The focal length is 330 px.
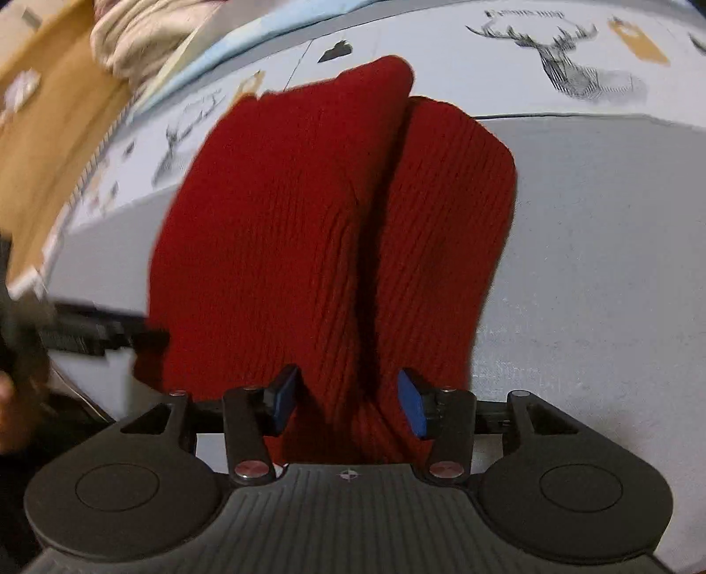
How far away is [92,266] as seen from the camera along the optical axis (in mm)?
512

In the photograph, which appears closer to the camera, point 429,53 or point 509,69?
point 509,69

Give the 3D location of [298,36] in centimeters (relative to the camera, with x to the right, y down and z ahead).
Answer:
(-10.5, -50.9, 49.6)

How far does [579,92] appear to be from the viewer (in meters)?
0.223

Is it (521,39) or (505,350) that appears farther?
(521,39)

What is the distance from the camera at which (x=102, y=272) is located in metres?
0.475

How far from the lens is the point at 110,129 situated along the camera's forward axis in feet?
2.910

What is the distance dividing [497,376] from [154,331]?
0.791 feet

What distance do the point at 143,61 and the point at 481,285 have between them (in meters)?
1.232

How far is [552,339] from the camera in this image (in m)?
0.178

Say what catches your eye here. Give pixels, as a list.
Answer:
- garment (318, 230)
- wooden floor (48, 146)

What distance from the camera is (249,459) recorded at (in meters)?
0.061

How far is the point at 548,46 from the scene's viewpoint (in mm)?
255

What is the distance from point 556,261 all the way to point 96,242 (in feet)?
2.510

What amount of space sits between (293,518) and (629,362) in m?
0.211

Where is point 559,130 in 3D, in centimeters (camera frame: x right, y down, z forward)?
(18.2, -14.6, 22.0)

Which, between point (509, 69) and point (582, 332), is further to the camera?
point (509, 69)

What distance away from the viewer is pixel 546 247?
19.9cm
